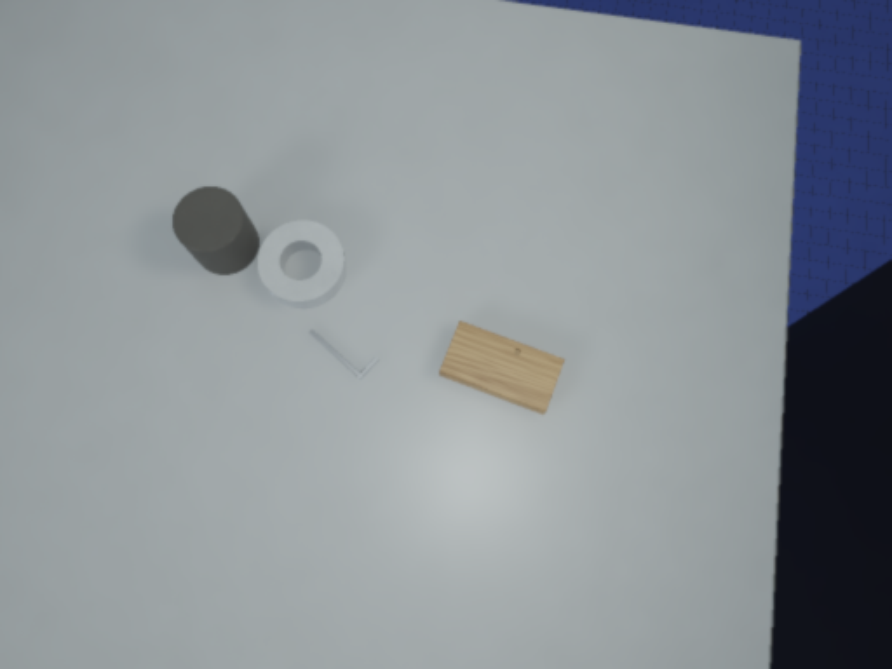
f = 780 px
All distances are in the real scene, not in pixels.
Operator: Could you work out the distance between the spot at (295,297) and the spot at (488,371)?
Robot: Approximately 154 millimeters.
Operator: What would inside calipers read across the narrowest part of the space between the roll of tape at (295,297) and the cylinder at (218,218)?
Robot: Approximately 7 millimeters.
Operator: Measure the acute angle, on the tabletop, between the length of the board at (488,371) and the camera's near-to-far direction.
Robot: Approximately 67°.
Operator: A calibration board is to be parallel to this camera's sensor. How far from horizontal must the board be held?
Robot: Approximately 15°.
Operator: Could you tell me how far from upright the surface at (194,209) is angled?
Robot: Approximately 90°.
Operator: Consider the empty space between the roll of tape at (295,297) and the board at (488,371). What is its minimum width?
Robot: Approximately 95 millimeters.
